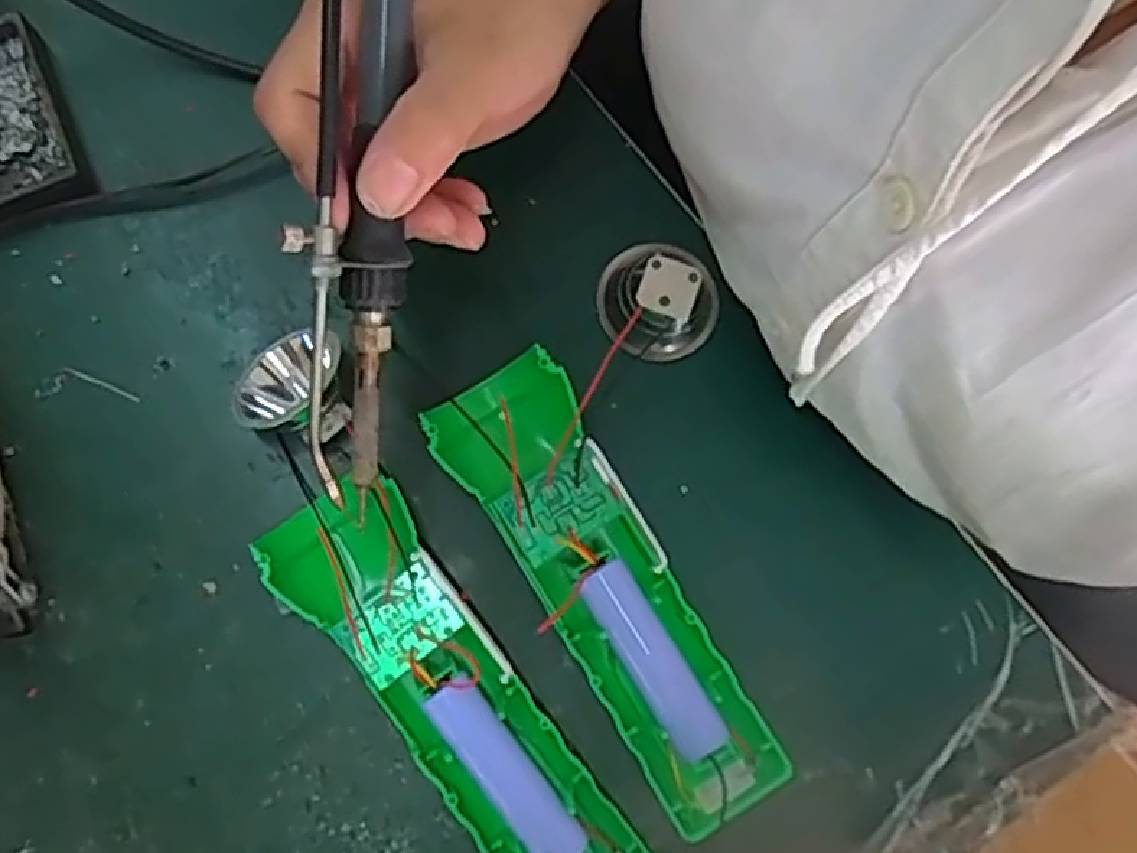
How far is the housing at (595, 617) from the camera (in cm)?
31.7
